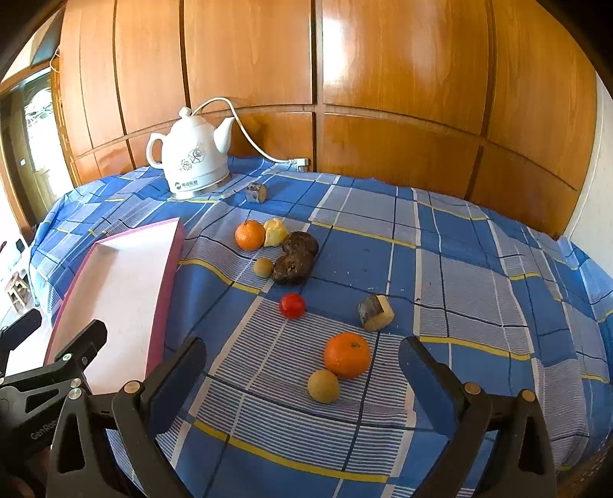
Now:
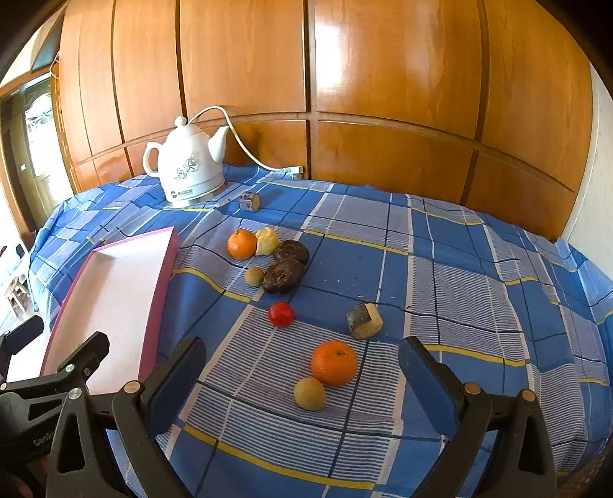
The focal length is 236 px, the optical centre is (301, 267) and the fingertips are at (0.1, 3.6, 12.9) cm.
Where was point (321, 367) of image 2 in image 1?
[335, 359]
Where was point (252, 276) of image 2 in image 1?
[261, 268]
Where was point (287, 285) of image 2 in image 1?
[298, 276]
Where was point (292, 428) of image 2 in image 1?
[306, 421]
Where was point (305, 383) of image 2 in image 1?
[319, 375]
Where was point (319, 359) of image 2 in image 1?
[332, 351]
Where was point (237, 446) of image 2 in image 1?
[249, 441]
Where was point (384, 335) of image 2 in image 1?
[395, 327]
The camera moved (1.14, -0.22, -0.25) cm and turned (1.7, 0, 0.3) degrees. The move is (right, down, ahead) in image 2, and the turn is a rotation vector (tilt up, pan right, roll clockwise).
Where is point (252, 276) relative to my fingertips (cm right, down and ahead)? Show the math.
Match in image 1: (261, 268)
Lens distortion: small
Corrected for the turn = (261, 268) rotated by (-1.7, 0, -0.3) degrees = (261, 275)
Disparity in x = 261 - 252 = 9 px, too small to triangulate
Depth by eye ≈ 27.0 cm
Right of the camera ≈ -5.8 cm
Down from the camera ≈ 1.1 cm
Offset = (right, down, depth) - fingertips = (-5.8, 1.1, 27.0) - (0.1, 3.6, 12.9) = (-5.9, -2.5, 14.1) cm
Between the fingers? no
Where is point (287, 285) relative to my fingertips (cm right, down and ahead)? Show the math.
Match in image 1: (298, 276)
Lens distortion: small
Corrected for the turn = (298, 276) rotated by (-1.7, 0, -0.3) degrees = (298, 283)
Disparity in x = 298 - 287 = 11 px
Pixels from centre = 298 - 301 = -3 px
Depth = (focal length · move right - pixels from centre · move ahead) / disparity = (236 · 1.14 - (-3) · (-0.25)) / 11 = (269.04 - 0.75) / 11 = 268.29 / 11 = 24.4 cm
Right of the camera = (x - centre x) · depth / focal length = (287 - 301) · 24.4 / 236 = -1.4 cm
Down from the camera = (y - centre y) · depth / focal length = (285 - 267) · 24.4 / 236 = 1.9 cm
Offset = (right, down, depth) - fingertips = (-1.4, 1.9, 24.4) - (0.1, 3.6, 12.9) = (-1.5, -1.7, 11.5) cm
Between the fingers? no
